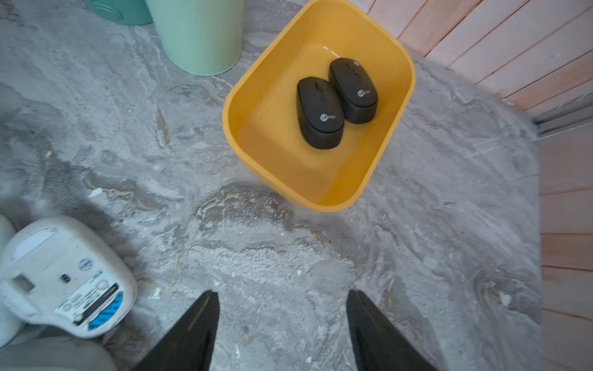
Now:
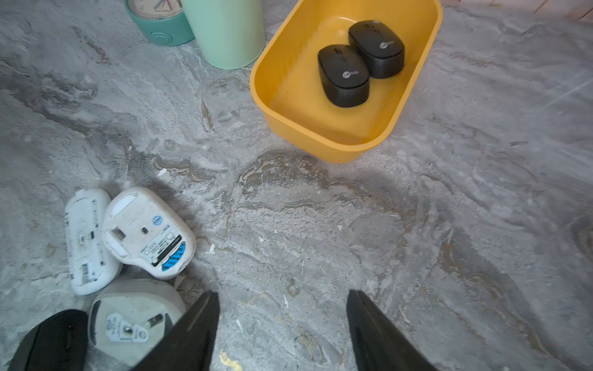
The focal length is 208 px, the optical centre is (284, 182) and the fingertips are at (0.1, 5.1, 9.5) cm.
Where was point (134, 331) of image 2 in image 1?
out of view
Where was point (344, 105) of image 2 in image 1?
[317, 147]
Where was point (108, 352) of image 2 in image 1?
out of view
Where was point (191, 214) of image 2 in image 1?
[132, 249]
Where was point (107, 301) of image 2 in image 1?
out of view
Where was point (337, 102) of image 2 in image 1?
[311, 142]
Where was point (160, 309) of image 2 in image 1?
out of view
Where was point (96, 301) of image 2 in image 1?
out of view
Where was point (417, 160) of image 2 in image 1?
[373, 210]
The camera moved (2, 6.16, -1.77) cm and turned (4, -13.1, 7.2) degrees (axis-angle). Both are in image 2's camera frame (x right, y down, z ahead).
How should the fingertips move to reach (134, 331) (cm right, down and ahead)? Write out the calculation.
Match in image 1: out of view, so can't triangulate
Estimated depth ≈ 19.1 cm
Right of the camera ≈ -13.8 cm
Down from the camera ≈ 12.8 cm
Offset = (right, down, depth) − fingertips = (-13.8, 12.8, 19.1) − (0.1, 5.1, 9.5) = (-13.9, 7.7, 9.6) cm
Between the fingers? no
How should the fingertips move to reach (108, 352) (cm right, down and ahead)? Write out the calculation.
Match in image 1: out of view, so can't triangulate
Estimated depth ≈ 19.4 cm
Right of the camera ≈ -16.5 cm
Down from the camera ≈ 14.9 cm
Offset = (right, down, depth) − fingertips = (-16.5, 14.9, 19.4) − (0.1, 5.1, 9.5) = (-16.6, 9.8, 9.9) cm
Between the fingers? no
